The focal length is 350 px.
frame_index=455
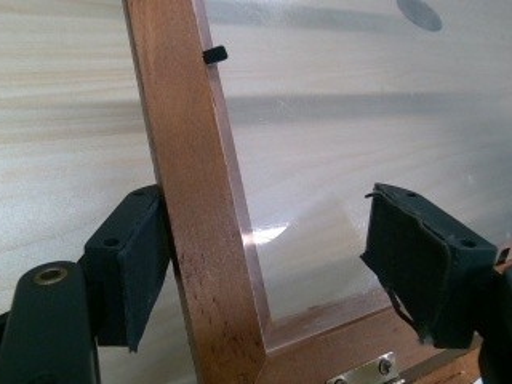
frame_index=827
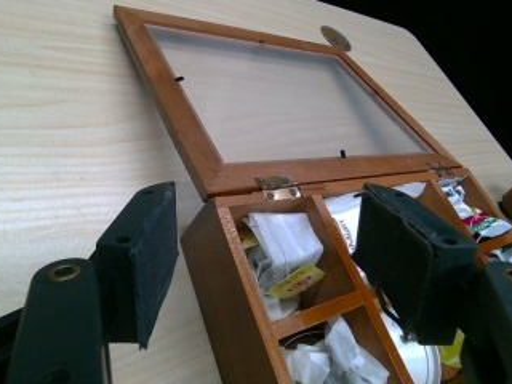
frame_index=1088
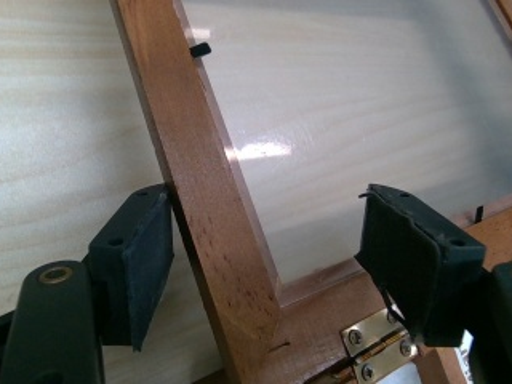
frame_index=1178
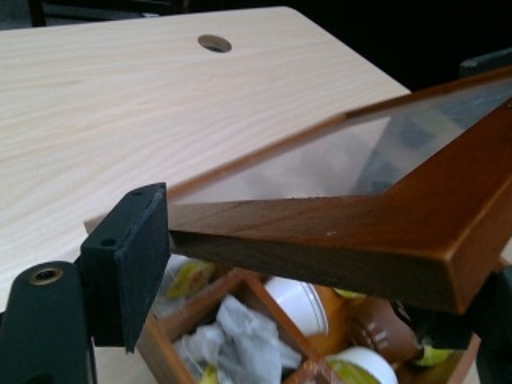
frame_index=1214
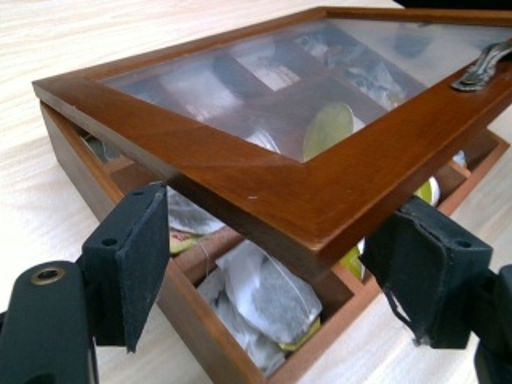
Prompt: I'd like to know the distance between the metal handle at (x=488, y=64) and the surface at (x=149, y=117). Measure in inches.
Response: Around 5.3 inches.

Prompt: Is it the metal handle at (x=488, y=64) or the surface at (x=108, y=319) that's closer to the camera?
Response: I'd say the surface at (x=108, y=319).

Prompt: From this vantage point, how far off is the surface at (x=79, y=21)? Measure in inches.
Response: Around 13.1 inches.

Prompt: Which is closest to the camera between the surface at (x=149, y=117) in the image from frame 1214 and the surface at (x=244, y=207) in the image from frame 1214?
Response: Should be the surface at (x=244, y=207) in the image from frame 1214.

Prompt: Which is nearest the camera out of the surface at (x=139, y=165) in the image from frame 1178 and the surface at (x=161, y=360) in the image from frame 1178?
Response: the surface at (x=161, y=360) in the image from frame 1178

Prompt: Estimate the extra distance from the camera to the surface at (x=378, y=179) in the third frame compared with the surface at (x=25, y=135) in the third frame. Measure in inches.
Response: The surface at (x=378, y=179) in the third frame is 2.9 inches farther back.

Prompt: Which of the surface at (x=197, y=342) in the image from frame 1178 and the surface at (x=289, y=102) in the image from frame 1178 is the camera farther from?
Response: I think the surface at (x=289, y=102) in the image from frame 1178.

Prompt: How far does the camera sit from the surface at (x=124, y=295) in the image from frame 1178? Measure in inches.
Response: I'd estimate 2.7 inches.

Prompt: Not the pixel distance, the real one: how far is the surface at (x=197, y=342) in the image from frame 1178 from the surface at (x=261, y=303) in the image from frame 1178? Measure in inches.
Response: 1.7 inches or so.

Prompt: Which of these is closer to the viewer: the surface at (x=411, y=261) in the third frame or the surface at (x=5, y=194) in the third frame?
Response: Pretty sure it's the surface at (x=411, y=261) in the third frame.

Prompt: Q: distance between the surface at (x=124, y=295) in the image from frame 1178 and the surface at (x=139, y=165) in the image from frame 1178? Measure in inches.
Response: approx 10.1 inches

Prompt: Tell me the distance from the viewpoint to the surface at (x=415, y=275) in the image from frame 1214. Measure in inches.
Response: I'd say 3.0 inches.

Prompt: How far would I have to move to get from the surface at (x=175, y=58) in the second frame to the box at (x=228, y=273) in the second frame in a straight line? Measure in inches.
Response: Approximately 7.1 inches.

